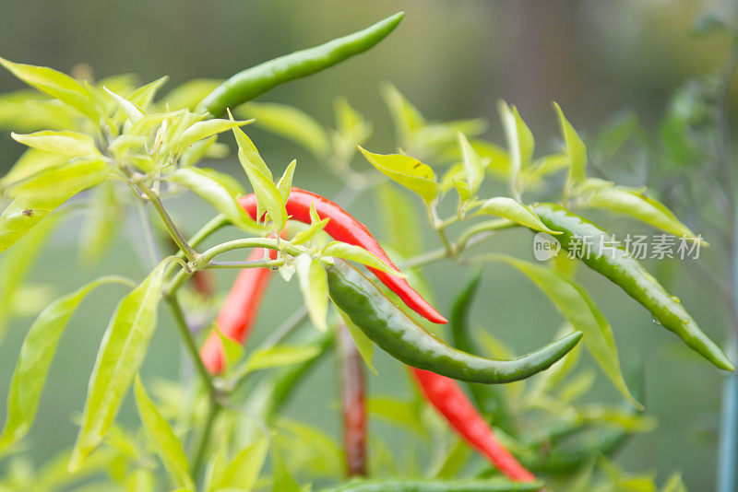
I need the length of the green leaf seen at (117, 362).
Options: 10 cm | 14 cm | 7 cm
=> 7 cm
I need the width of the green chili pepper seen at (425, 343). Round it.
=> 1 cm
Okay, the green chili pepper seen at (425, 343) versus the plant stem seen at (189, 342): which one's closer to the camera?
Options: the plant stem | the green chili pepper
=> the green chili pepper
